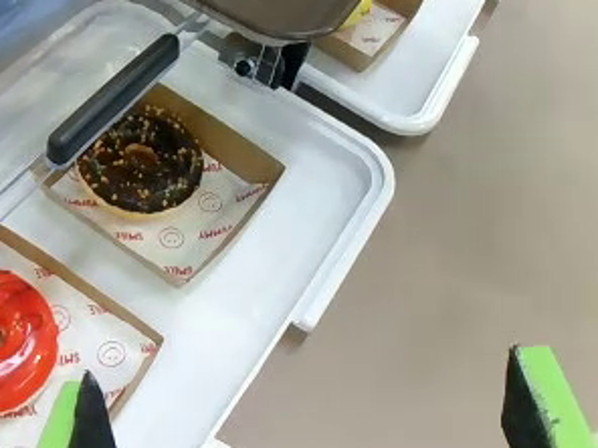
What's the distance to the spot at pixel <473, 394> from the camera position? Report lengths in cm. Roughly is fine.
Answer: 52
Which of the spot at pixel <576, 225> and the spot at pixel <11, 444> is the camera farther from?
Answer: spot at pixel <576, 225>
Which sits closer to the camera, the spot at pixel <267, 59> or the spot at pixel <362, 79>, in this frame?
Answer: spot at pixel <267, 59>
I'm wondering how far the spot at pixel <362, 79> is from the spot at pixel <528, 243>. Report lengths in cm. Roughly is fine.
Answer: 21
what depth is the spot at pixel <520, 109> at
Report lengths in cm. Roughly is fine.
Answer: 71
